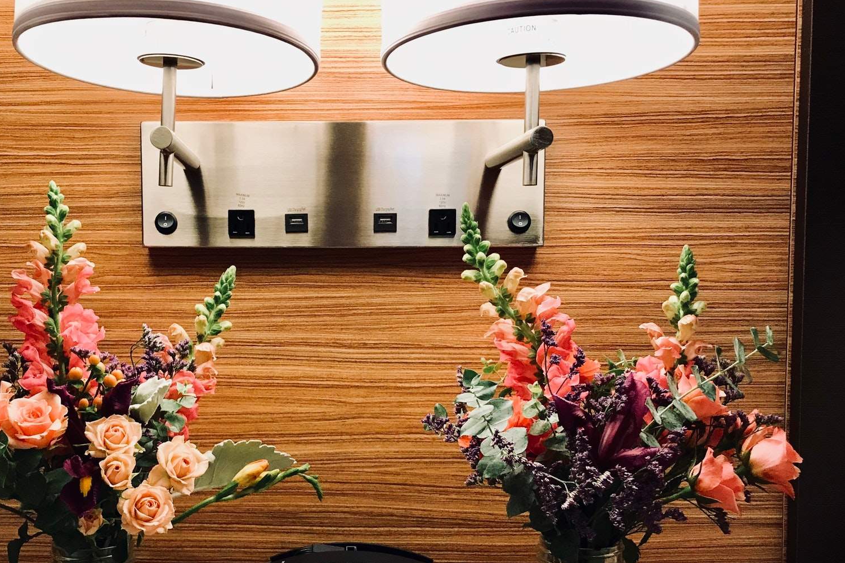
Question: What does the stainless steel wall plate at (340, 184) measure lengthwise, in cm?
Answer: around 42.7 cm

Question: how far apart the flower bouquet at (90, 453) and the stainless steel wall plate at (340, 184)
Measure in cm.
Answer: around 41.1 cm

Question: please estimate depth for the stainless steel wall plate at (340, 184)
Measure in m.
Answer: around 1.028 m

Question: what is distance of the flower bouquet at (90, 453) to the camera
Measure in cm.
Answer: around 77.9 cm

